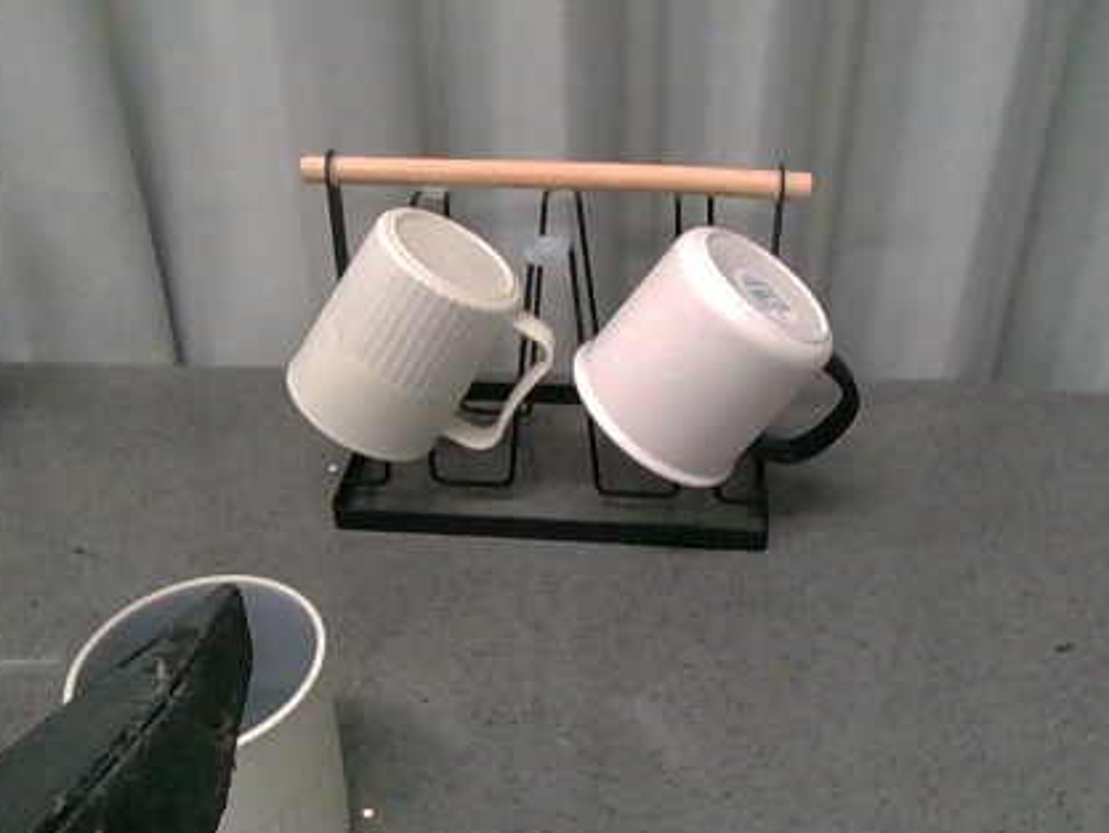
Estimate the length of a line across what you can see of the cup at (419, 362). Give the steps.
True span ≈ 11.6 cm
Endpoints: (363, 453), (492, 247)
Apparent span = √((492 − 363)² + (453 − 247)²) = 243 px
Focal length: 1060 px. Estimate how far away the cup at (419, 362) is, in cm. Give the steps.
Depth = focal length × true span / apparent span = 1060 × 11.6 / 243 = 50.6 cm
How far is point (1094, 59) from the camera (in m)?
0.62
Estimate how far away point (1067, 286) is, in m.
0.69
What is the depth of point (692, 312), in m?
0.45
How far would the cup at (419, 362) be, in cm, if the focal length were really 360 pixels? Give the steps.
Depth = focal length × true span / apparent span = 360 × 11.6 / 243 = 17.2 cm
